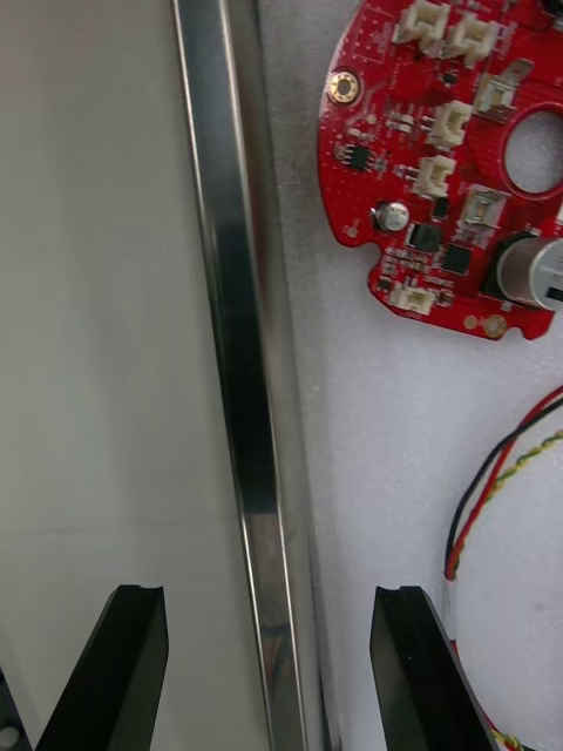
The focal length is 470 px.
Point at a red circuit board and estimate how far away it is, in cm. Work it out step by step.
Location: (392, 82)
Endpoints: (440, 41), (440, 325)
Span in the image = 325 - 41 = 284 px
True span: about 6.3 cm
Depth = focal length * true span / span in the image = 470 * 6.3 / 284 = 10.4 cm
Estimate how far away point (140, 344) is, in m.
0.140
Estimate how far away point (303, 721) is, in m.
0.138
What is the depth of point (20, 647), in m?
0.180
